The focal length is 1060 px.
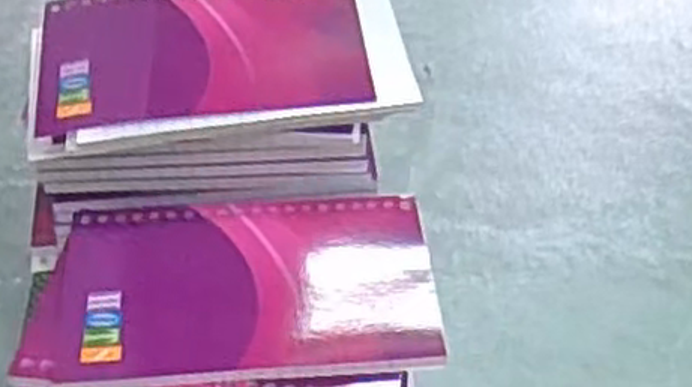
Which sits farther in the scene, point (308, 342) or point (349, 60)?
point (349, 60)

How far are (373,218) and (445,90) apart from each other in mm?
252

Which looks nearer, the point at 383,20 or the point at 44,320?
the point at 44,320

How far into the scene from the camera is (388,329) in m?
0.365

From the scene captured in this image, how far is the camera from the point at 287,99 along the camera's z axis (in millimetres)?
412

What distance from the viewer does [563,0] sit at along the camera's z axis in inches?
27.70

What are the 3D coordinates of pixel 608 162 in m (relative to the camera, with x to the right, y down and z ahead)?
(0.148, -0.017, 0.591)

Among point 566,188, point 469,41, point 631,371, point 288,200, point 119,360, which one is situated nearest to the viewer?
point 119,360

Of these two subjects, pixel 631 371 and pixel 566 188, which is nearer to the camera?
pixel 631 371

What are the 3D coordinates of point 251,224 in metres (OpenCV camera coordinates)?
(-0.036, 0.012, 0.404)

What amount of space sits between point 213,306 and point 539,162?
27.3cm

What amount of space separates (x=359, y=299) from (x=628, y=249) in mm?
219

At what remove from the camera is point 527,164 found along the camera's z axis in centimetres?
59.0

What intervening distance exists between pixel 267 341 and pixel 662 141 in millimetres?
327

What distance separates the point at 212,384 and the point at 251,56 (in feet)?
0.458

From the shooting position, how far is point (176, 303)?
375mm

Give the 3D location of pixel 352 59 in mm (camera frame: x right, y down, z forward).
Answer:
(2, -55, 429)

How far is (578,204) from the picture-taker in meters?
0.566

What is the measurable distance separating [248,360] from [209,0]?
0.169 meters

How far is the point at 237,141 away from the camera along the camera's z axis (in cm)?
41.3

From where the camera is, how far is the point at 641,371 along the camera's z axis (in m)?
0.486

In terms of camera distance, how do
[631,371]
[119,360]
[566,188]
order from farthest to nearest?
[566,188] > [631,371] > [119,360]

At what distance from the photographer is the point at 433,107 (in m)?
0.629
